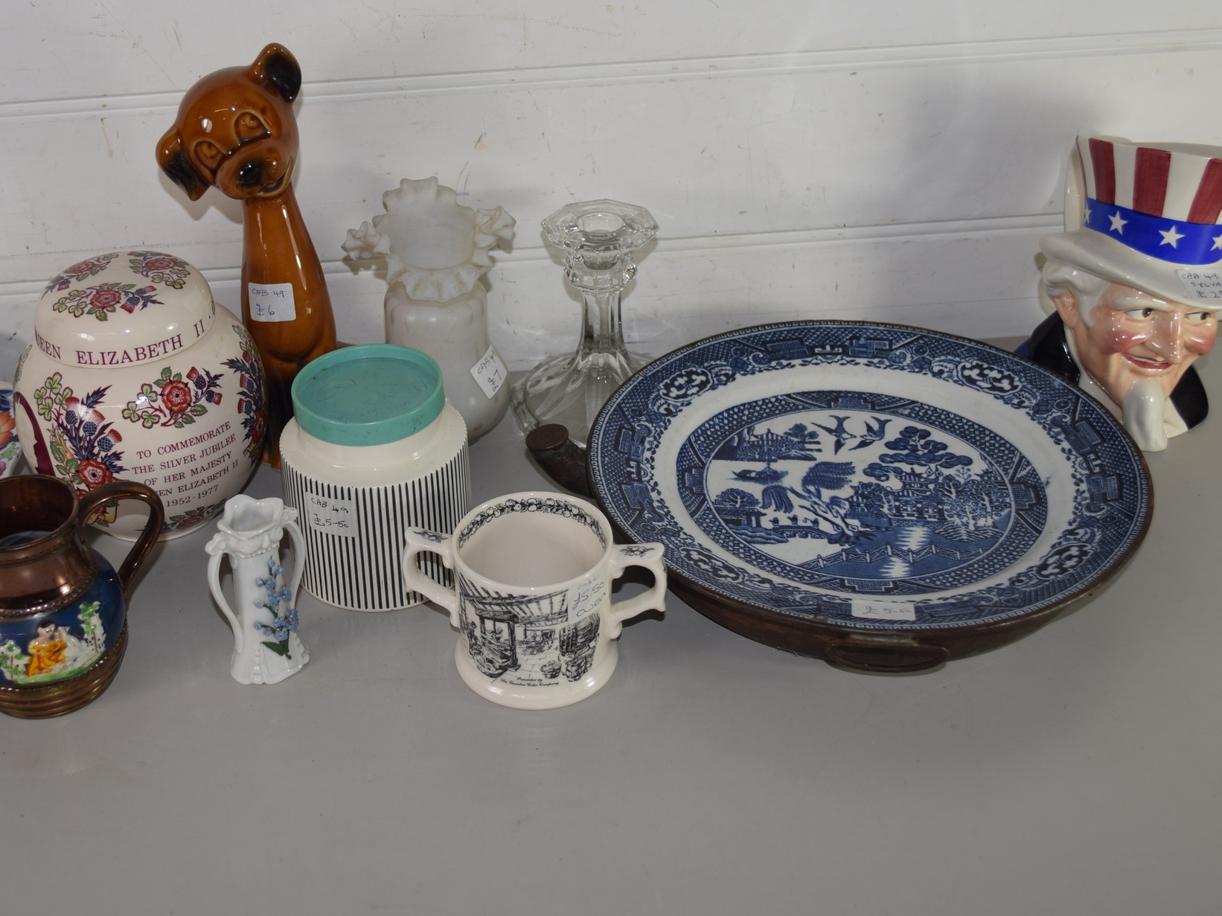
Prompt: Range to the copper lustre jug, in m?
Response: Roughly 0.650 m from the viewpoint.

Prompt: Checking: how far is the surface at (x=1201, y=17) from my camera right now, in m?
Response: That's 0.810 m.

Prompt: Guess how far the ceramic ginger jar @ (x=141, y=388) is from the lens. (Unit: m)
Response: I'd say 0.714 m.

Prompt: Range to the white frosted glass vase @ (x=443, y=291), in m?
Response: Estimated at 0.775 m.

